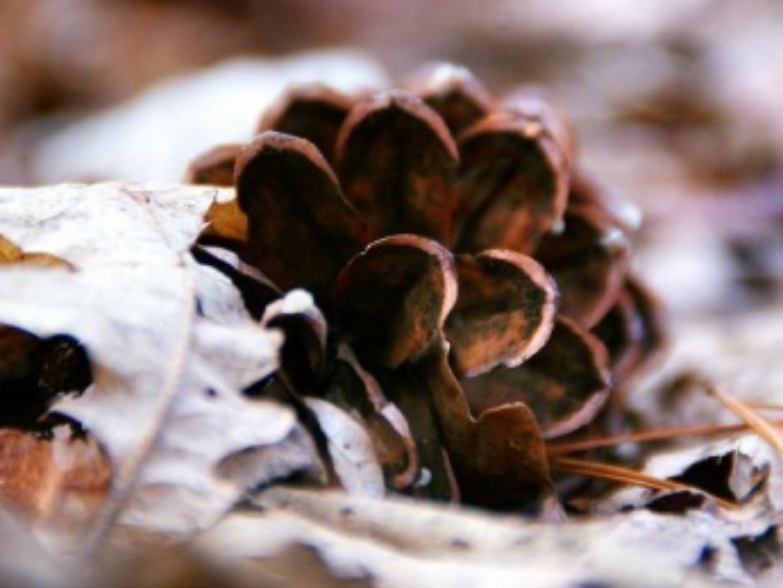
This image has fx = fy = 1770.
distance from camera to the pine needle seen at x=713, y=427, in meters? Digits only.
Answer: 0.182
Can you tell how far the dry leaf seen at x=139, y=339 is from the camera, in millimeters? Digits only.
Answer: 147
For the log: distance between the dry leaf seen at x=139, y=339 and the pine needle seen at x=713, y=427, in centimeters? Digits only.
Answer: 6.6
